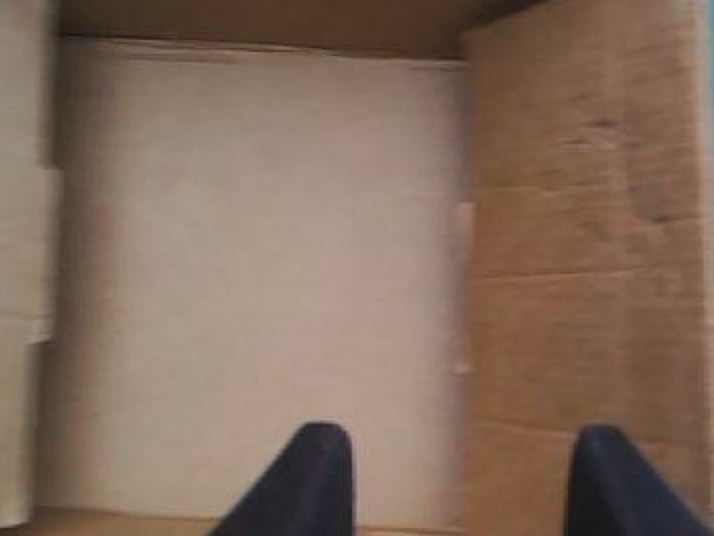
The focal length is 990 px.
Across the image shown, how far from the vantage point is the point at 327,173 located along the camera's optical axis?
378 millimetres

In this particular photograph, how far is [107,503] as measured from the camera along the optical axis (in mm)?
365

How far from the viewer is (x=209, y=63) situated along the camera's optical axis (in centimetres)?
38.0

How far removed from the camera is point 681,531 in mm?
92

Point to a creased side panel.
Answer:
[593,261]

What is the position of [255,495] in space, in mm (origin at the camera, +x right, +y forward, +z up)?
(-10, 101, -22)

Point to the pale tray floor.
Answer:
(261, 283)

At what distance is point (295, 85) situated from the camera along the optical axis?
0.383m

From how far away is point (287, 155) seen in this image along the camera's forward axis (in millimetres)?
382

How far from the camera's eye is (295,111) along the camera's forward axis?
38.4cm

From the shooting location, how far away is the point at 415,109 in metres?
0.377
